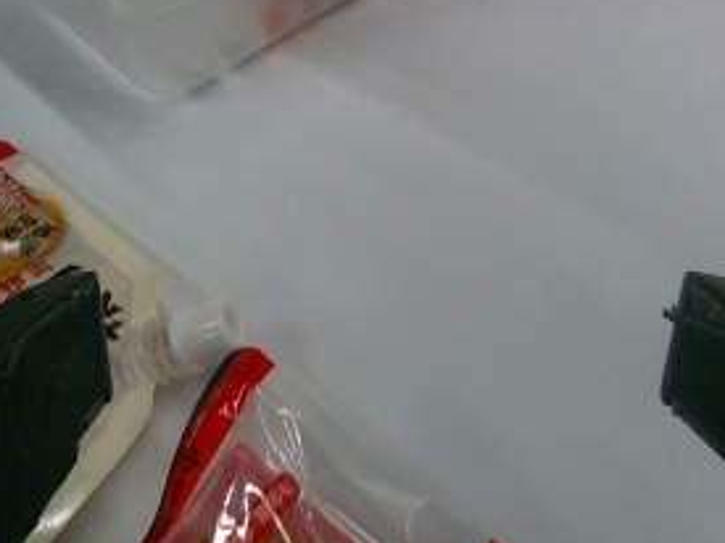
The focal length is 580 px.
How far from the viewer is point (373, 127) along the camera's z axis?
25.2cm

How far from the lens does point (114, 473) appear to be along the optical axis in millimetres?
174

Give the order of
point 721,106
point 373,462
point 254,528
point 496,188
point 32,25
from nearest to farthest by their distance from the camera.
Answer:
point 254,528, point 373,462, point 496,188, point 721,106, point 32,25

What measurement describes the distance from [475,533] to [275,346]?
0.08 metres

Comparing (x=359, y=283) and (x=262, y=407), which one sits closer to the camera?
(x=262, y=407)

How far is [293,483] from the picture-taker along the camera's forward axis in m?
0.15

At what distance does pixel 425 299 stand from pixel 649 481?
0.09m

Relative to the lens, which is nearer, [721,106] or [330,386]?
[330,386]

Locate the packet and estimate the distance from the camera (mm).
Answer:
[304, 502], 150 mm

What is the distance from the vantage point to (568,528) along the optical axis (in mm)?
164

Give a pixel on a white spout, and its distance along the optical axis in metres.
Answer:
(199, 330), 0.165 metres

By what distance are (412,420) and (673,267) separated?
0.368ft

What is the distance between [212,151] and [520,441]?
168 millimetres

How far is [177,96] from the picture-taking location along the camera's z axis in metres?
0.26

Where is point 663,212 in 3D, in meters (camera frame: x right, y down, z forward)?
(0.116, -0.023, 0.226)

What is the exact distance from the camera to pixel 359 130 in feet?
0.82

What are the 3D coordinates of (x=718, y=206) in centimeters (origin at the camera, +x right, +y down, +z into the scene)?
(13.7, -2.5, 22.7)

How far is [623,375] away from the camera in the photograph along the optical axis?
0.19 meters

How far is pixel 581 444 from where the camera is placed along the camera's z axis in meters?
0.18
